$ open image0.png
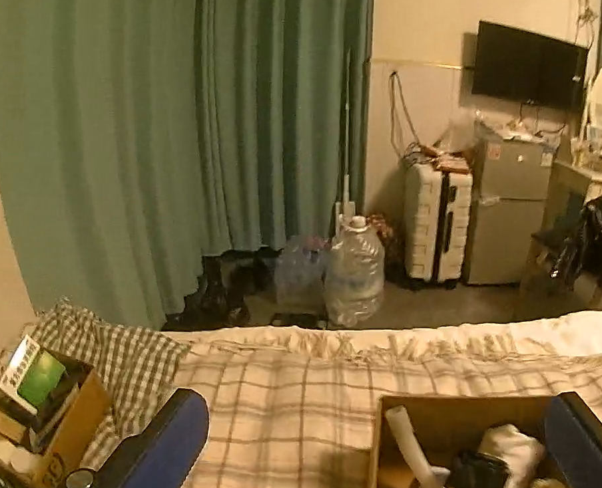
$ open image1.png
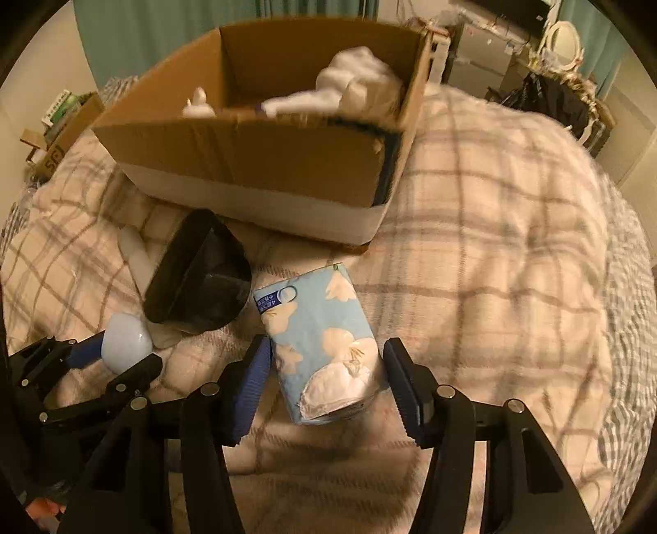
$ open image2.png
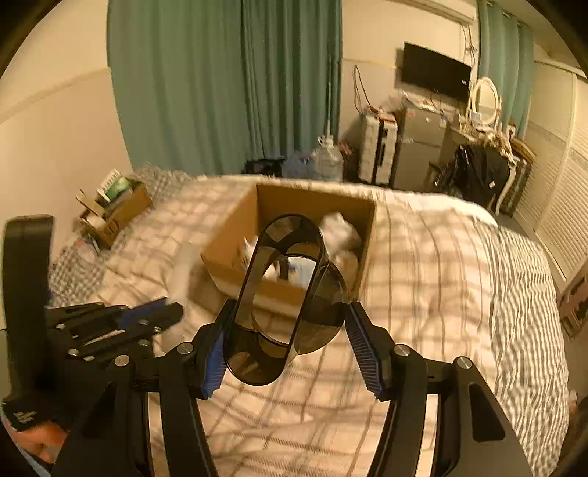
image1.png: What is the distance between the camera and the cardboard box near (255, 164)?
About 10.4 cm
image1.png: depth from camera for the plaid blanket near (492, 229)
About 16.0 cm
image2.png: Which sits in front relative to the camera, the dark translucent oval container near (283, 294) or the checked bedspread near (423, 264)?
The dark translucent oval container
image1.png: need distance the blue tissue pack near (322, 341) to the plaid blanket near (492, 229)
About 14.9 cm
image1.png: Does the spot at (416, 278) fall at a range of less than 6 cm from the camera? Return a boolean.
False
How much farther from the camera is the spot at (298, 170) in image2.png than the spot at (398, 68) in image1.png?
172.0 cm
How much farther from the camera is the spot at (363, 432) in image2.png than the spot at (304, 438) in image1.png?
5.4 cm
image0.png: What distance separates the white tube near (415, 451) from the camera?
About 39.3 cm
